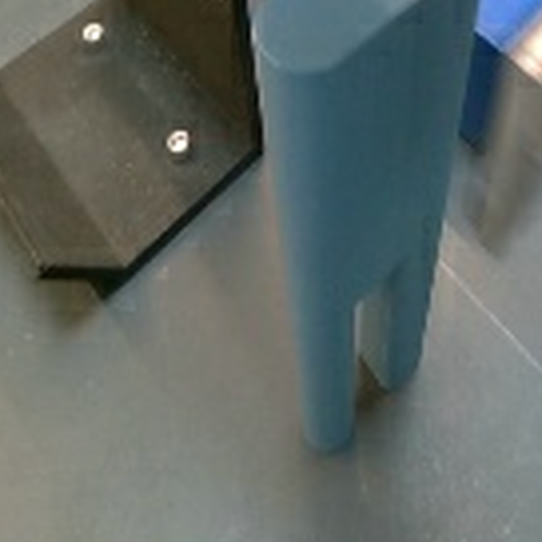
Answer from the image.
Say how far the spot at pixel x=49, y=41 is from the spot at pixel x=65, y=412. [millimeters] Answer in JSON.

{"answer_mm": 153}

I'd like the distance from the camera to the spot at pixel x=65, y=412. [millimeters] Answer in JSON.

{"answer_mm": 254}

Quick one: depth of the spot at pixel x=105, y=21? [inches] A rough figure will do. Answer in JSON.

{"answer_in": 13}

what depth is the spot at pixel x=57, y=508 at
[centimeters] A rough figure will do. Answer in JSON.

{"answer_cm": 24}

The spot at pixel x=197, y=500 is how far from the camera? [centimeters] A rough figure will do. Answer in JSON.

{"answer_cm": 23}

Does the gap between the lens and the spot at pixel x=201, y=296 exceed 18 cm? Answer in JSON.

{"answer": true}

